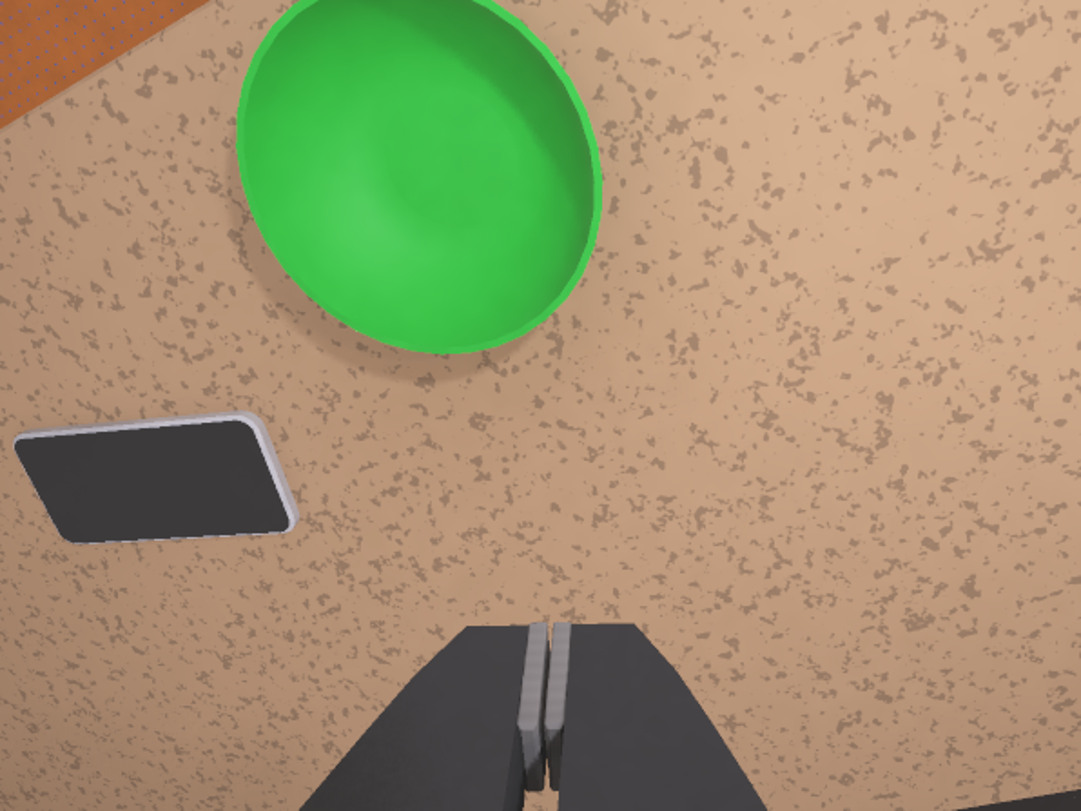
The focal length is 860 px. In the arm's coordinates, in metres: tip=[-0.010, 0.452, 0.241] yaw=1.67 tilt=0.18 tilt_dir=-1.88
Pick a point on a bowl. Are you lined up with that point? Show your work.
Bowl: at (419, 162)
Where the gripper would land: (711, 177)
Error right in the picture ≈ -0.119 m
Error up in the picture ≈ 0.004 m
Picture right, in the arm's axes = (cos(yaw), sin(yaw)) = (cos(1.67), sin(1.67)) = (-0.099, 0.995)
Picture up, in the arm's axes = (-sin(yaw), cos(yaw)) = (-0.995, -0.099)
Move = error right * picture right + error up * picture up = -0.119 * (-0.099, 0.995) + 0.004 * (-0.995, -0.099) = (0.008, -0.119) m
Goal = tip + move = (-0.010, 0.452) + (0.008, -0.119) = (-0.002, 0.333) m
Length of the move = sqrt(0.008^2 + (-0.119)^2) = 0.119 m
Lined up (within 0.02 m)? 0.119 >= 0.02, so no
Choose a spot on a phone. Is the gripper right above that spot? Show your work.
Phone: at (160, 478)
Where the gripper would land: (711, 177)
Error right in the picture ≈ -0.277 m
Error up in the picture ≈ -0.158 m
Picture right, in the arm's axes = (cos(yaw), sin(yaw)) = (cos(1.67), sin(1.67)) = (-0.099, 0.995)
Picture up, in the arm's axes = (-sin(yaw), cos(yaw)) = (-0.995, -0.099)
Move = error right * picture right + error up * picture up = -0.277 * (-0.099, 0.995) + (-0.158) * (-0.995, -0.099) = (0.185, -0.260) m
Goal = tip + move = (-0.010, 0.452) + (0.185, -0.260) = (0.175, 0.192) m
Length of the move = sqrt(0.185^2 + (-0.260)^2) = 0.319 m
Lined up (within 0.02 m)? 0.319 >= 0.02, so no
